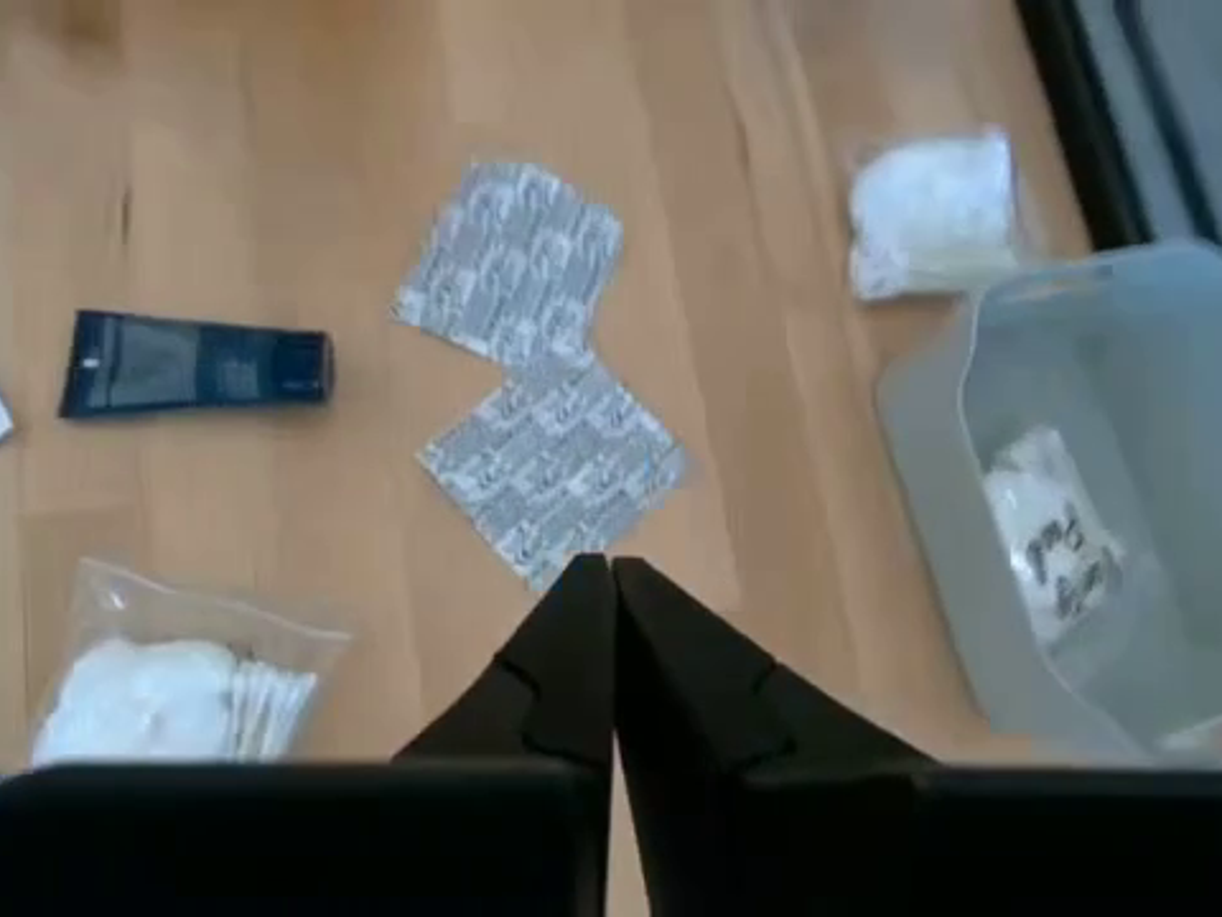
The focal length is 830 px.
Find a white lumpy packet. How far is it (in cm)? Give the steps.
Location: (935, 189)
Endpoints: (851, 222), (1015, 207)
Size in pixels = sqrt((1015 - 851)**2 + (222 - 207)**2) = 165 px
Actual size ~ 7.8 cm
Distance from the camera = focal length * actual size / size in pixels = 830 * 7.8 / 165 = 39.2 cm
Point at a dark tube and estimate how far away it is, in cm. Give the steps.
Location: (148, 365)
Endpoints: (70, 365), (332, 365)
Size in pixels = 332 - 70 = 262 px
Actual size ~ 10.3 cm
Distance from the camera = focal length * actual size / size in pixels = 830 * 10.3 / 262 = 32.6 cm
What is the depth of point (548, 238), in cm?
37.7
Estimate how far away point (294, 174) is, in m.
0.362
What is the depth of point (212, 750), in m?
0.284
